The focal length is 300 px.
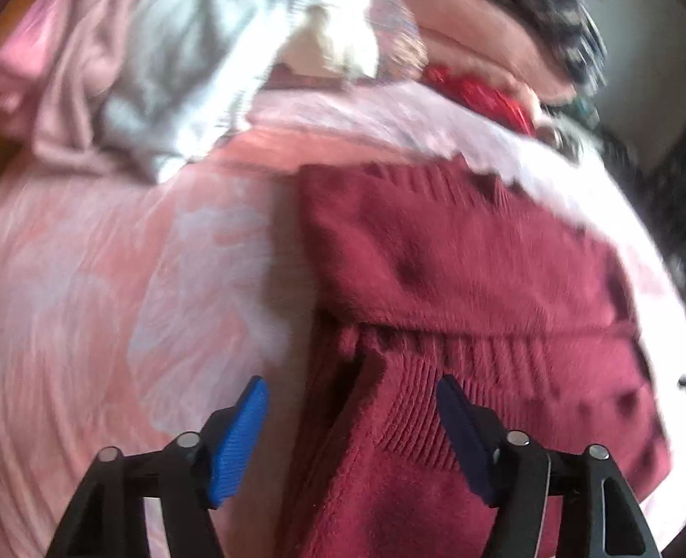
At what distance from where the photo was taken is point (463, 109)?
0.563 metres

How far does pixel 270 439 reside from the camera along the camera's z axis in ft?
0.555

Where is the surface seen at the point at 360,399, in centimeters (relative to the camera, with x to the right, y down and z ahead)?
(1.1, 7.5, 17.9)

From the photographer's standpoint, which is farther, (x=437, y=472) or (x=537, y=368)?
(x=537, y=368)

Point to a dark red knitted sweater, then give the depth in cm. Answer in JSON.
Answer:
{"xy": [451, 280], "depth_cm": 24.3}

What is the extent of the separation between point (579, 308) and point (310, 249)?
0.296 metres

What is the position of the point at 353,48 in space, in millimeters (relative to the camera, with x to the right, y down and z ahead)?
(11, -303, 312)

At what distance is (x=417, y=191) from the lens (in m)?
0.315

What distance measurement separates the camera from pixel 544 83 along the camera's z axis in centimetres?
55.2

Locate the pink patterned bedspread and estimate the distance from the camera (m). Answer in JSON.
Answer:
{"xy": [107, 310], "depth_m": 0.192}

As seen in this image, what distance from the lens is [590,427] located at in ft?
0.652

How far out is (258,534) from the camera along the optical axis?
132 millimetres

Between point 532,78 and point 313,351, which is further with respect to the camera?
point 532,78

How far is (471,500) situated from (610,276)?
38.4 cm

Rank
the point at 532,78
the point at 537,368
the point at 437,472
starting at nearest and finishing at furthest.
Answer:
the point at 437,472 < the point at 537,368 < the point at 532,78

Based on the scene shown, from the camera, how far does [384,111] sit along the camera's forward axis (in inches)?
17.87

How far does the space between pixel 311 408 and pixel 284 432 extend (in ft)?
0.079

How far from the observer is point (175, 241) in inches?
9.55

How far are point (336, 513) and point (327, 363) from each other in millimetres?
98
